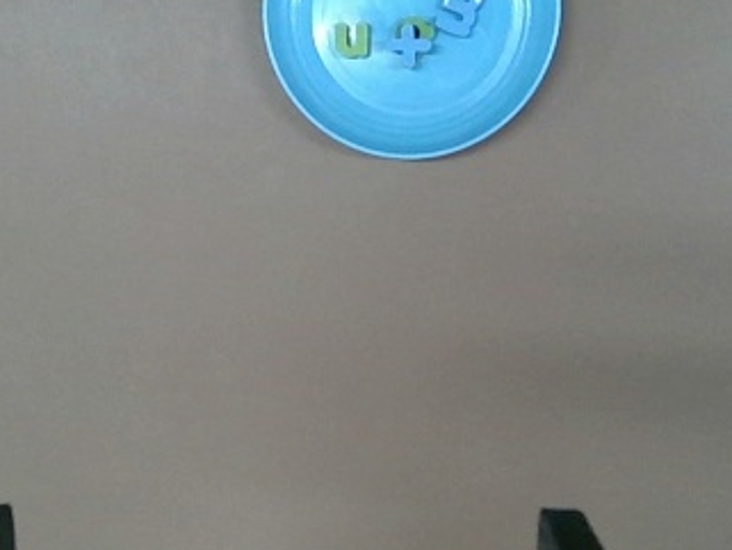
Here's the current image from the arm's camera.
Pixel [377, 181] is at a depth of 0.633 m.
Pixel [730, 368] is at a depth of 0.645 m.
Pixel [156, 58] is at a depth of 0.624 m.
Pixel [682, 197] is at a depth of 0.625 m.
